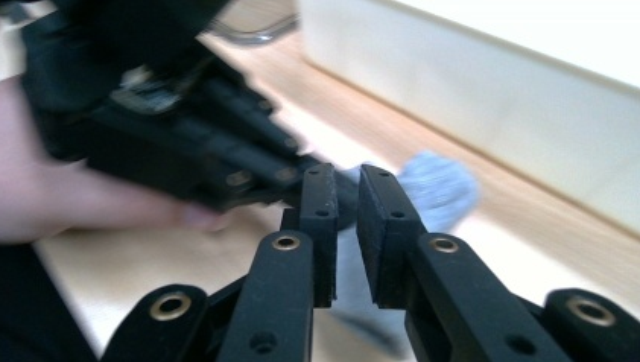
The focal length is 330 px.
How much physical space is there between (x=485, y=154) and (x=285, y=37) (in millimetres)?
197

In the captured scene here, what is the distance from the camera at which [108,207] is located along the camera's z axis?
0.383 feet

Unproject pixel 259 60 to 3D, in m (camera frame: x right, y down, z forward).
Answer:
(-0.051, -0.101, 0.275)

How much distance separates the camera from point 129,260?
0.169 meters

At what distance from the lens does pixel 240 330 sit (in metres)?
0.047

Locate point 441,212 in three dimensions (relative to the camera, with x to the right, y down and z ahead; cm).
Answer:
(4.9, 1.3, 13.4)

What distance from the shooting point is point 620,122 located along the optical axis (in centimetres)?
14.3

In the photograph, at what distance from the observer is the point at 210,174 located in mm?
114

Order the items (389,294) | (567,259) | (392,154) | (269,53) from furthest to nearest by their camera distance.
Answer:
(269,53)
(392,154)
(567,259)
(389,294)

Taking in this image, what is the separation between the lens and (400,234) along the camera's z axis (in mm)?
71

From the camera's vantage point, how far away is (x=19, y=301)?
0.515 ft

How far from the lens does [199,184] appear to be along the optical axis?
0.117m

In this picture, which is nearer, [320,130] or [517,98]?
[517,98]

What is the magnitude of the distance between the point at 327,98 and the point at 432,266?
0.659ft

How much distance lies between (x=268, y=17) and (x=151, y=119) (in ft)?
0.818

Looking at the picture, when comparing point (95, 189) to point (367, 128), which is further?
point (367, 128)

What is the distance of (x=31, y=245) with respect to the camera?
175 millimetres

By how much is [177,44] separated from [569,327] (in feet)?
0.388

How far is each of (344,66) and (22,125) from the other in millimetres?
188

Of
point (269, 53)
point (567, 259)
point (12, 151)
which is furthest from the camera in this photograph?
point (269, 53)

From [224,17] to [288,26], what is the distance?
66mm

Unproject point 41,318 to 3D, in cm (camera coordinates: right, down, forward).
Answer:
(-13.1, 6.5, 15.3)

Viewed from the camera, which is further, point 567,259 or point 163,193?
point 567,259
